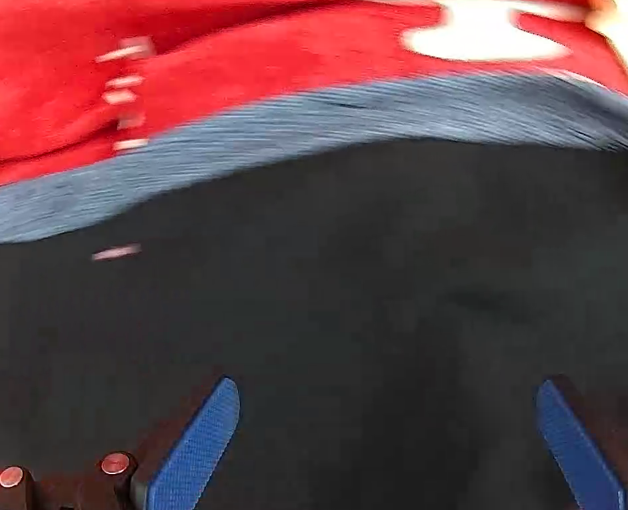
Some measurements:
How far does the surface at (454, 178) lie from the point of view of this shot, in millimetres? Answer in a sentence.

The surface at (454, 178) sits 163 mm from the camera.

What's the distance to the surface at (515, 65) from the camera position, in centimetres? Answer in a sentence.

The depth of the surface at (515, 65) is 18.6 cm.

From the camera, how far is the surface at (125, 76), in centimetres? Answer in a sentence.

The surface at (125, 76) has a depth from the camera of 25.3 cm.

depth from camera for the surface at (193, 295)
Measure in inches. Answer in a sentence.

Along the camera's viewing axis, the surface at (193, 295) is 6.9 in out.

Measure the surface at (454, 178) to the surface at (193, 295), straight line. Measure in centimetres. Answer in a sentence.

The actual distance between the surface at (454, 178) and the surface at (193, 295) is close to 12.3 cm.

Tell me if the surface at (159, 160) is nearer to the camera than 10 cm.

nope

